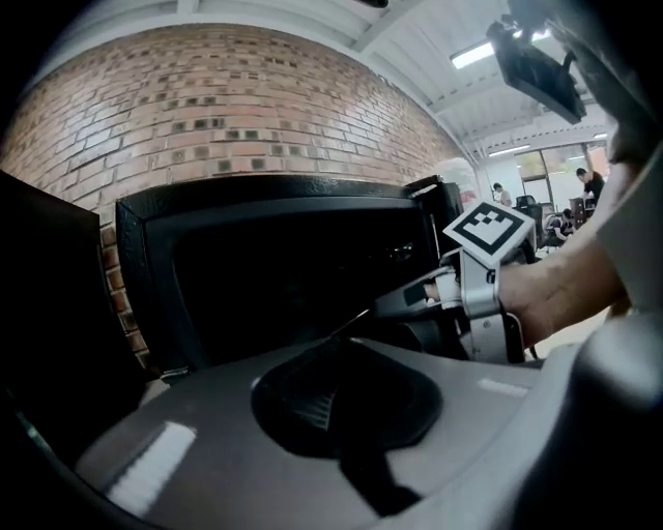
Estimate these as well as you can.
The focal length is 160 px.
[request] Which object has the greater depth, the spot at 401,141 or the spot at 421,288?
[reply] The spot at 401,141
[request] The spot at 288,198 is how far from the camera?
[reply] 10.4 cm
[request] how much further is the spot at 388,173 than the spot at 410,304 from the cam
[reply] 62.2 cm
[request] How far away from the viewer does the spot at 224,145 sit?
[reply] 35.4 cm
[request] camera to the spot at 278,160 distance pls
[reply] 45.3 cm
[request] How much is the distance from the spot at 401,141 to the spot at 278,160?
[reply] 94.2 cm
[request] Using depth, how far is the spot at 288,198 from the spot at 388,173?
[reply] 87.9 cm
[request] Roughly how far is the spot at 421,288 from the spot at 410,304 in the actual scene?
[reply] 2.0 cm
